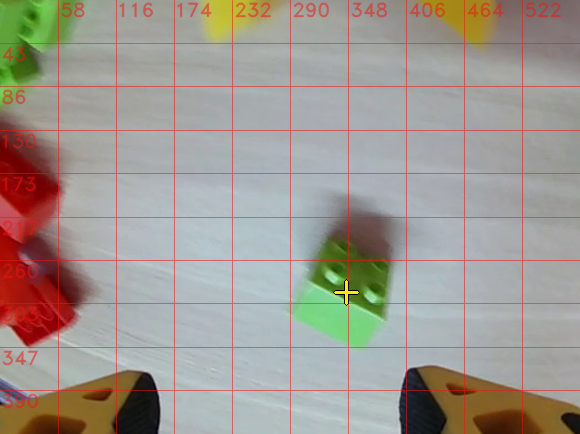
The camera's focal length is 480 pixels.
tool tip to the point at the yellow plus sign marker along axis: 6.3 cm
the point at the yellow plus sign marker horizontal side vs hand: Right
